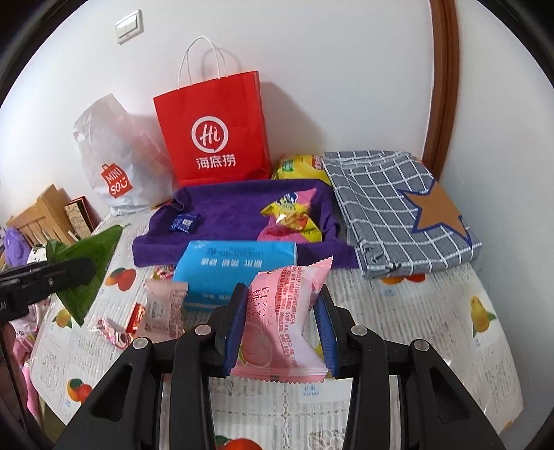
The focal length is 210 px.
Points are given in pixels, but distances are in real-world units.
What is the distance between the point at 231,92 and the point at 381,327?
44.8 centimetres

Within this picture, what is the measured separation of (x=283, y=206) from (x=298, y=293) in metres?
0.248

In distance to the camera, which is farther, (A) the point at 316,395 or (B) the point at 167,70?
(B) the point at 167,70

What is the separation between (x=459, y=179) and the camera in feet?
1.304

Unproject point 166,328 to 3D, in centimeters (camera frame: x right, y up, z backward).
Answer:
(-11.8, -9.5, -18.1)

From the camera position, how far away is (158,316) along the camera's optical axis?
0.601 ft

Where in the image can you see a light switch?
[128, 25]

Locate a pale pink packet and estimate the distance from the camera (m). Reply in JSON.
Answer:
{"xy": [162, 307], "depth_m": 0.188}

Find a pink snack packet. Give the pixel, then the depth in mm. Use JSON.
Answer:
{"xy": [287, 318], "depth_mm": 92}

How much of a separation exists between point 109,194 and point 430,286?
72.6cm

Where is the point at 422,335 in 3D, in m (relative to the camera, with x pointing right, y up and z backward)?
(0.179, -0.127, -0.205)

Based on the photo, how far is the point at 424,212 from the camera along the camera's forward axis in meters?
0.347

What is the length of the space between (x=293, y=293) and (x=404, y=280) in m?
0.252

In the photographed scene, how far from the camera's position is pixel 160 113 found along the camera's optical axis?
344mm

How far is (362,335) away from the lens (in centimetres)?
7.2

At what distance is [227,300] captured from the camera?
228mm

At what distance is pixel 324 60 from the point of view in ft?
1.167

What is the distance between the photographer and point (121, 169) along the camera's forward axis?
383mm

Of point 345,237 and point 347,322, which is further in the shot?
point 345,237

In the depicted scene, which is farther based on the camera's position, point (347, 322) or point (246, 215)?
point (246, 215)

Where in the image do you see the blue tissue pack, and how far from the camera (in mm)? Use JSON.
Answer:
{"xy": [235, 266], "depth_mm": 244}
